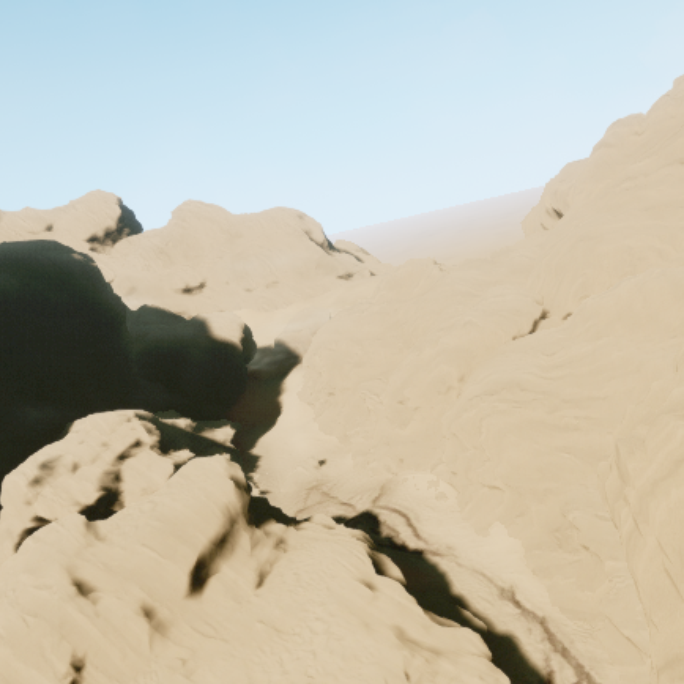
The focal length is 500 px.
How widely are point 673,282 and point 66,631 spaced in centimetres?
3550

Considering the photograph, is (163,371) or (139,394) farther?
(163,371)

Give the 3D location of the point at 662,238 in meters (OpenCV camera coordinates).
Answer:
(23.58, -7.48, 35.62)

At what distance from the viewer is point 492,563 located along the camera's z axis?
100 feet

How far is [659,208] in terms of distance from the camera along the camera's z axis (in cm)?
3710

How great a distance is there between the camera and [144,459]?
142ft

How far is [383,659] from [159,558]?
1153cm

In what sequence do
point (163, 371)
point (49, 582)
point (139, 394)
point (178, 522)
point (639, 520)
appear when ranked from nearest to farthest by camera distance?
point (639, 520) → point (49, 582) → point (178, 522) → point (139, 394) → point (163, 371)

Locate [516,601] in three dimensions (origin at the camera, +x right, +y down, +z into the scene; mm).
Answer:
(10077, 14941, 27481)

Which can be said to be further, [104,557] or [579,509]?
[579,509]

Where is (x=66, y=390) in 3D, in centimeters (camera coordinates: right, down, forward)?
(-2750, 507, 5315)

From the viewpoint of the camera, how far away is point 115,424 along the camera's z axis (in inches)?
1771

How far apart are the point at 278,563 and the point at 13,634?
11.4 m

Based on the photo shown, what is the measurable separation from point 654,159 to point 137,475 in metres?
48.8

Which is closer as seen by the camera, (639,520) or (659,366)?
(639,520)

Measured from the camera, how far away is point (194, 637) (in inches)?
866

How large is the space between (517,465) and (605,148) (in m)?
30.1

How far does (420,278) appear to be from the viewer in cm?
5404

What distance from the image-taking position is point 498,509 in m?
32.9

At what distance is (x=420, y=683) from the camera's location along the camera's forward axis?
1896 cm

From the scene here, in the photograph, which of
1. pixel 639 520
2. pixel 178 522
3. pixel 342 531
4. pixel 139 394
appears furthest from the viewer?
pixel 139 394

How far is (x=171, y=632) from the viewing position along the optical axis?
21.9 m

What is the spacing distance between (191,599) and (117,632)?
330 cm
